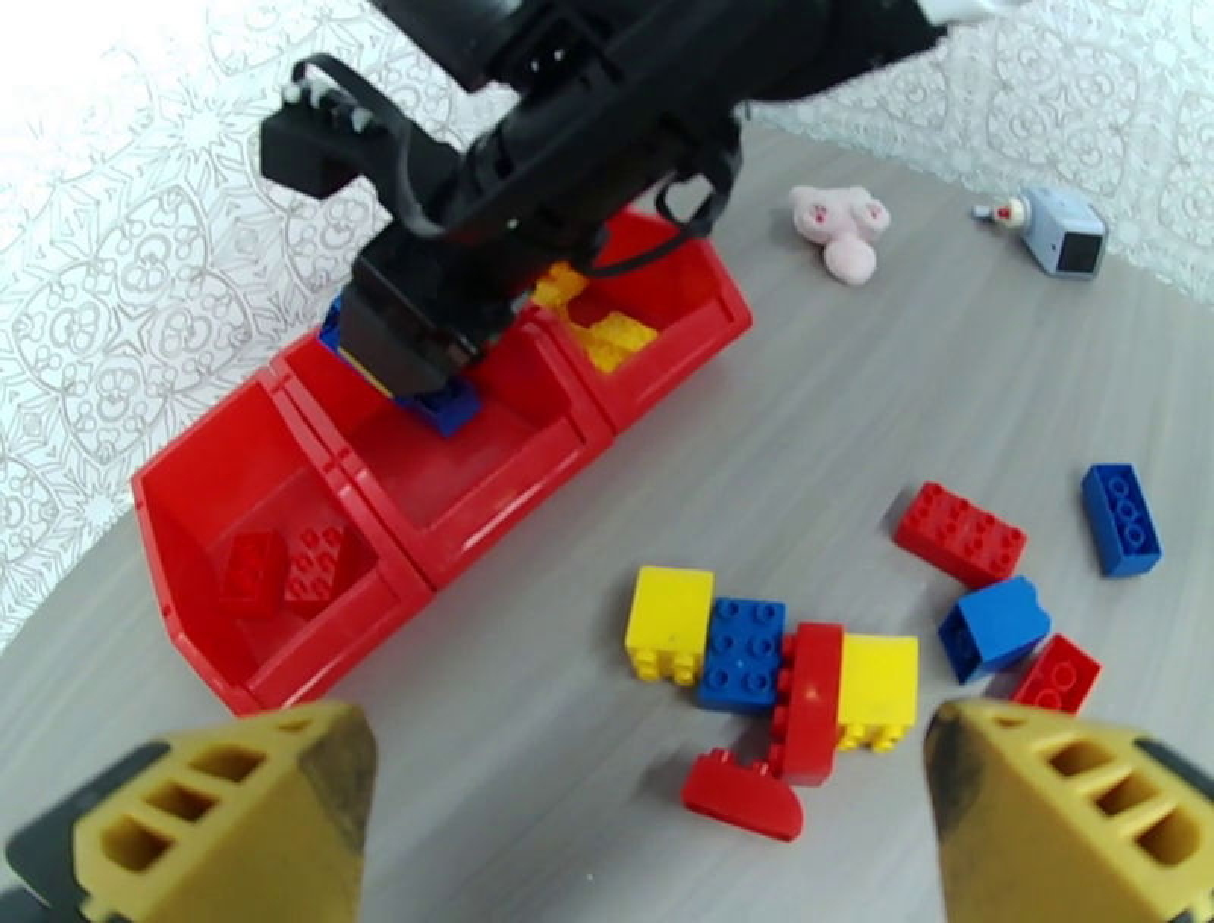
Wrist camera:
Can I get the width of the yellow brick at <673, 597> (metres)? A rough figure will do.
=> ~0.03 m
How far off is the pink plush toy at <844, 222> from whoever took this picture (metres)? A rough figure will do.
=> ~0.44 m
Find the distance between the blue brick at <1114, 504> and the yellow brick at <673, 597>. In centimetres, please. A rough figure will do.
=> ~25 cm
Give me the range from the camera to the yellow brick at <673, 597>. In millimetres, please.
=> ~263 mm
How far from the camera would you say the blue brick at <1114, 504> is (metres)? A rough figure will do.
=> ~0.27 m
